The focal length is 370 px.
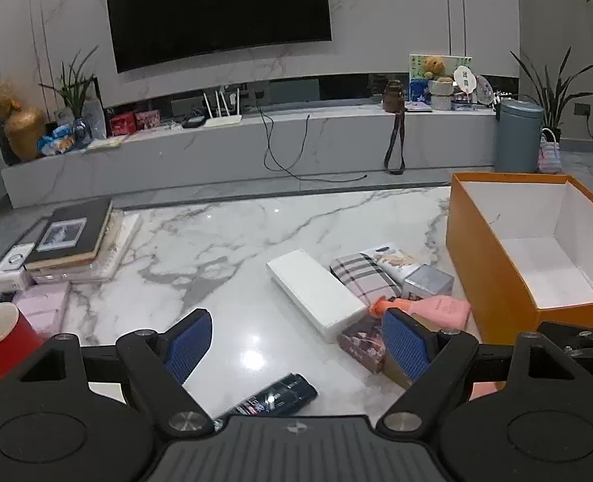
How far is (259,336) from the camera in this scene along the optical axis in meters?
0.41

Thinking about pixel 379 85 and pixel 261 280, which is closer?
pixel 261 280

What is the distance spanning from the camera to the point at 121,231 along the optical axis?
0.65 m

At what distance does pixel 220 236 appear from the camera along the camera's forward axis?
24.29 inches

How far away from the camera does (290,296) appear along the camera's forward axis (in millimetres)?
469

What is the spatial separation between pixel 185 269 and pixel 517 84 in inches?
87.33

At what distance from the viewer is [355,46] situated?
1750mm

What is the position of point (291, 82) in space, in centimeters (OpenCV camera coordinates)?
(-3.0, -87.4, 189.2)

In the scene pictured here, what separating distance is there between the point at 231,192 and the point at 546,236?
59.42 inches

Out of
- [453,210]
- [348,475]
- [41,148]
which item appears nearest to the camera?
[348,475]

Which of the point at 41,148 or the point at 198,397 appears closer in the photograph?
the point at 198,397

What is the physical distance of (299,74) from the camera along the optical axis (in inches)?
72.71

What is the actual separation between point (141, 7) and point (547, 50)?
7.922ft

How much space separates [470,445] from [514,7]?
2.40 metres

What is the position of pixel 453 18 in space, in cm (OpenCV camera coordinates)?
(88.0, -123.3, 163.0)

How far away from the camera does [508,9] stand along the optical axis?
5.113ft

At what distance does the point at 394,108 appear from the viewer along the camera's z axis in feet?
5.69

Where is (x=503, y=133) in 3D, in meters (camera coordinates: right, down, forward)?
(1.064, -0.544, 1.605)

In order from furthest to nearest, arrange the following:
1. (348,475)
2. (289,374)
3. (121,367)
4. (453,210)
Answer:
(453,210) > (289,374) > (121,367) > (348,475)

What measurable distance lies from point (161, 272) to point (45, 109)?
7.201 ft

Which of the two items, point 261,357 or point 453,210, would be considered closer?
point 261,357

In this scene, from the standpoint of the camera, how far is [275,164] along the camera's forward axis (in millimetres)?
1860

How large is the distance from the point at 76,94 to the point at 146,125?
49.6 centimetres
